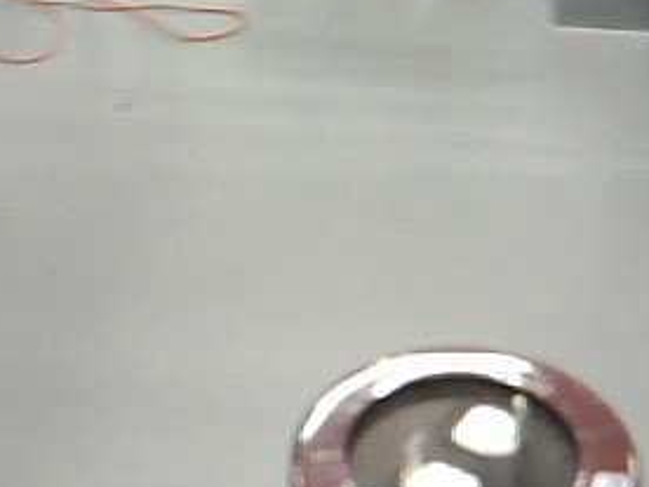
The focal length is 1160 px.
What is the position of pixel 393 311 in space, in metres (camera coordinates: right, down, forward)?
(0.110, 0.109, 1.851)

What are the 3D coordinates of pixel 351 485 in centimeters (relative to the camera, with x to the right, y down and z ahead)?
(0.3, 2.3, 11.0)

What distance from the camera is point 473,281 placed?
6.283 ft

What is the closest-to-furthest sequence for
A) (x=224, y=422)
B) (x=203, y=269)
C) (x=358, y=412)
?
(x=358, y=412) → (x=224, y=422) → (x=203, y=269)

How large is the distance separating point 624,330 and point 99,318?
2.678 feet

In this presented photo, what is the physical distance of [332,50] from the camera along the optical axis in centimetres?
260.4

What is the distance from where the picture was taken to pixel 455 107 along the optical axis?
2.404 m

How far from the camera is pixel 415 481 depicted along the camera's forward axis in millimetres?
110

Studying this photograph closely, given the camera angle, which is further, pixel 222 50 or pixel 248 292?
pixel 222 50

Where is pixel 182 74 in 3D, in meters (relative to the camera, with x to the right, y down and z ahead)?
(-0.293, -0.353, 2.499)

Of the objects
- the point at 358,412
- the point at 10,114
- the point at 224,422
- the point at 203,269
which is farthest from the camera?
the point at 10,114

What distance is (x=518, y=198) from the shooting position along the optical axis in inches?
83.43

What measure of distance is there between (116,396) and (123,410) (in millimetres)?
31

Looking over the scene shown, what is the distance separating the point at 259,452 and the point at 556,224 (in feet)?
2.458

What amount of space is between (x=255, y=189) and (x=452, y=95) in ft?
1.774

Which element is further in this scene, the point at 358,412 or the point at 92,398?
the point at 92,398

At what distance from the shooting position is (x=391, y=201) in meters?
2.109

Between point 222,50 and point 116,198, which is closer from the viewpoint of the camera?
point 116,198

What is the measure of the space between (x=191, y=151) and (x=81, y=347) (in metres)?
0.577

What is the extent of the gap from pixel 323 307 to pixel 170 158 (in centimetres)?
52.1

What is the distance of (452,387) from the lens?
0.124 meters

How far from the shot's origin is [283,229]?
2035mm

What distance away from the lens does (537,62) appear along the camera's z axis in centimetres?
256.6
